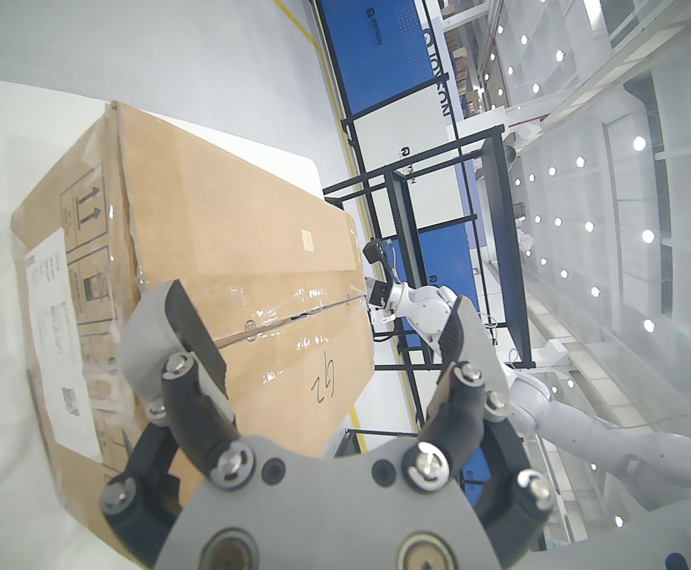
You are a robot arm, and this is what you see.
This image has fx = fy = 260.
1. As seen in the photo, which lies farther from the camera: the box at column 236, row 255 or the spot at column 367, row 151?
spot at column 367, row 151
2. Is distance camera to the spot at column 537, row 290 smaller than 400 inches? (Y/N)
Y
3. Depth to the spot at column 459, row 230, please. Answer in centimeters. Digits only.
266.4
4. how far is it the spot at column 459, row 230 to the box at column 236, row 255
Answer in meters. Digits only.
2.935
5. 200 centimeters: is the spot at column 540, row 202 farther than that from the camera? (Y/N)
Y
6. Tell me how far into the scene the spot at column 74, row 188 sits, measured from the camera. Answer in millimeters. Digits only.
118
